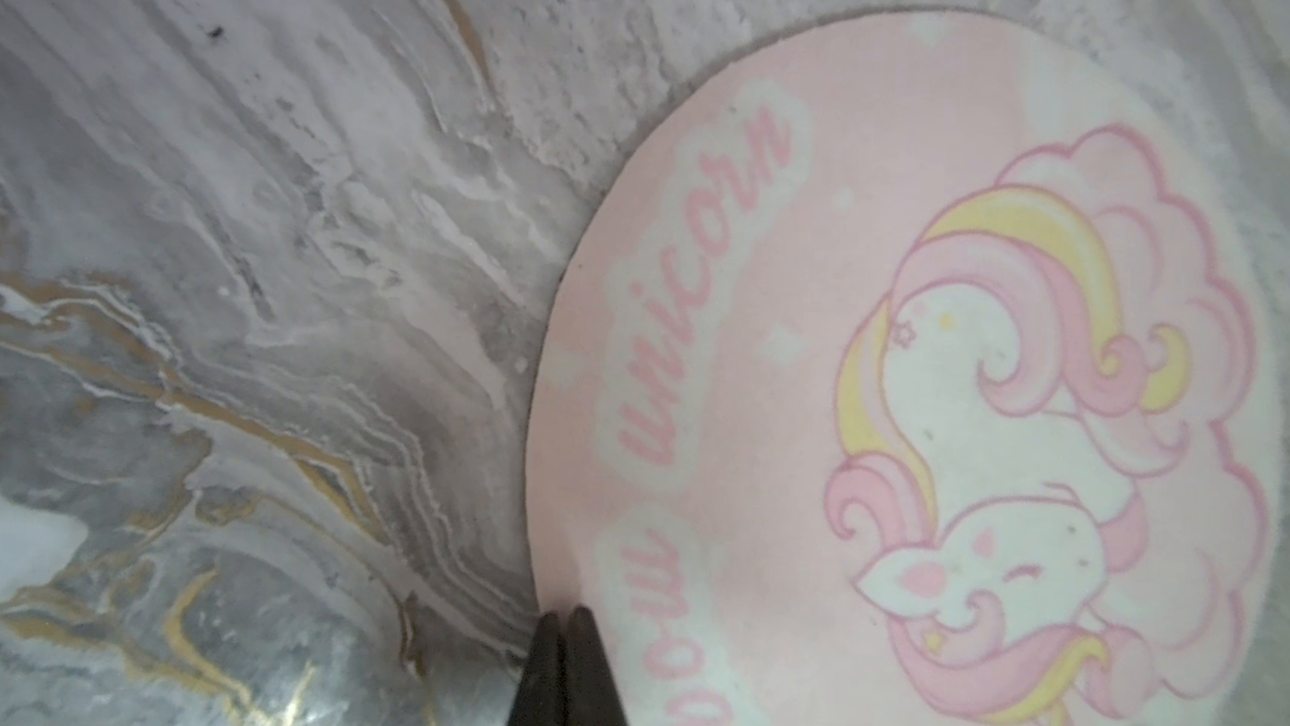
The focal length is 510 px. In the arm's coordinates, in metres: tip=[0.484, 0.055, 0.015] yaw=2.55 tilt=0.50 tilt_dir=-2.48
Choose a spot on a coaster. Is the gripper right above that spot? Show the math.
Coaster: pixel (906, 436)
Where the gripper would land: (570, 630)
Gap right in the image ≈ 0.071 m
Gap up in the image ≈ 0.032 m
Image right, in the arm's axes = (cos(yaw), sin(yaw)) = (cos(2.55), sin(2.55)) = (-0.830, 0.558)
Image up, in the arm's axes = (-sin(yaw), cos(yaw)) = (-0.558, -0.830)
Move = gap right · image right + gap up · image up = 0.071 · (-0.830, 0.558) + 0.032 · (-0.558, -0.830) = (-0.077, 0.013) m
New position = tip + move = (0.484, 0.055) + (-0.077, 0.013) = (0.407, 0.068) m
Distance to move = √((-0.077)² + 0.013²) = 0.078 m
Lined up (within 0.02 m)? 0.078 ≥ 0.02, so no
